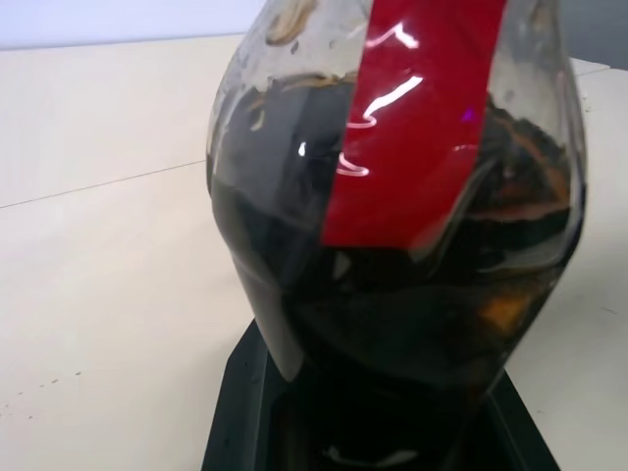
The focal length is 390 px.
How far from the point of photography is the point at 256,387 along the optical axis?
2.45 inches

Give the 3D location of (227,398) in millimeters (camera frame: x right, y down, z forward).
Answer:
(-15, 29, 68)

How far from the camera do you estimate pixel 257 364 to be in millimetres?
67

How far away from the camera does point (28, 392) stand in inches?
5.57

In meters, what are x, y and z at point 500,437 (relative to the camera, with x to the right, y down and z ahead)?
(0.029, 0.031, 0.060)

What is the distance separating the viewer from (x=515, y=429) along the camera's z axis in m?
0.065

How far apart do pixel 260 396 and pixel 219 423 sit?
0.010 meters

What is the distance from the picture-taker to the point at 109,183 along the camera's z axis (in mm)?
262

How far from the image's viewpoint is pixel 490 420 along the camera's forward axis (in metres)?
0.063

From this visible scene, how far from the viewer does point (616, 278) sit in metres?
0.196

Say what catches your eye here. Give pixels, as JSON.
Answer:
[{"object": "dark drink", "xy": [392, 323]}]

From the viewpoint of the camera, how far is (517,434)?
63mm
